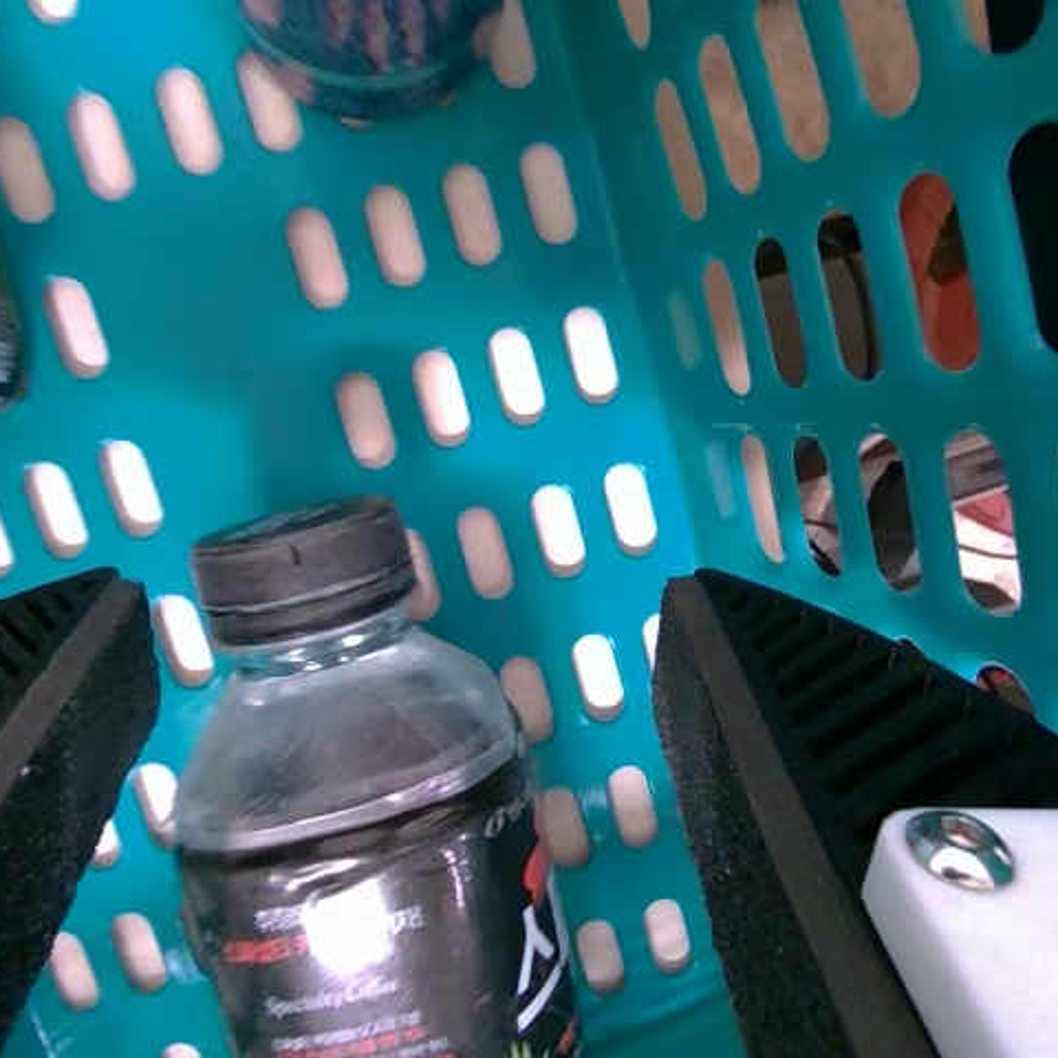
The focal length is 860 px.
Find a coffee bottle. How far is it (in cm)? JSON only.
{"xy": [366, 884], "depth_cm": 13.7}
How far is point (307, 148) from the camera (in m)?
0.189
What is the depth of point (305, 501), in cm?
20.0
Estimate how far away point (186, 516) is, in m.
0.199
